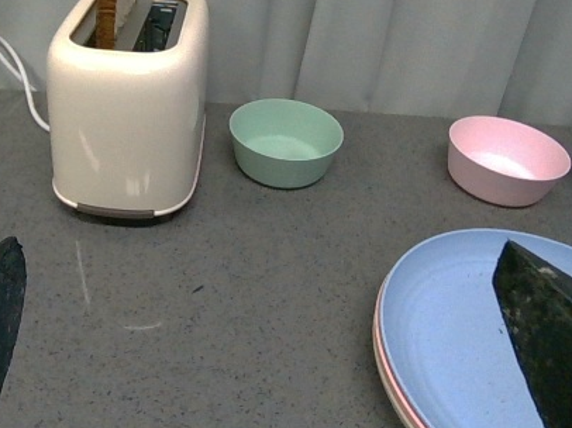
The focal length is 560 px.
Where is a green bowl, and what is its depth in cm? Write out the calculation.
Position in the image: (286, 141)
Edges: (233, 143), (341, 143)
Span in pixels = 341 − 233 = 108 px
Real span ≈ 11.3 cm
Distance from the camera = focal length × real span / span in pixels = 560 × 11.3 / 108 = 58.6 cm
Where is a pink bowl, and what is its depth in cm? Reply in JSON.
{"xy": [483, 147], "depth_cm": 63.7}
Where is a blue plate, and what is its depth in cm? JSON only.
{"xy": [452, 365], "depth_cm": 39.8}
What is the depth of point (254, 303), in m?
0.446
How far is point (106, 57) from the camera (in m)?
0.435
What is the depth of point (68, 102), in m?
0.448
